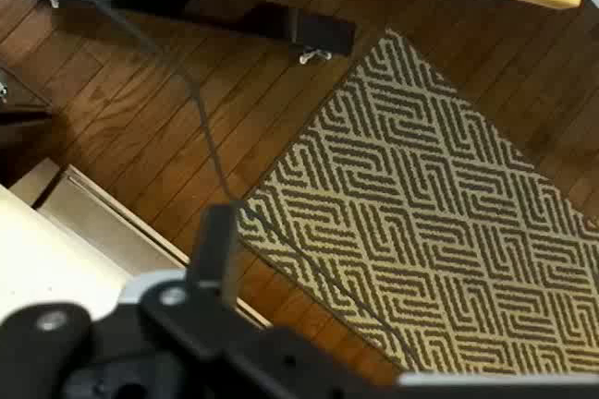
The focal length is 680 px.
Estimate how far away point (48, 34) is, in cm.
135.0
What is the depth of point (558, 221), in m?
1.654
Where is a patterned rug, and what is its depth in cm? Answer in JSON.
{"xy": [436, 223], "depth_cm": 157.5}
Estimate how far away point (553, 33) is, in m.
1.626
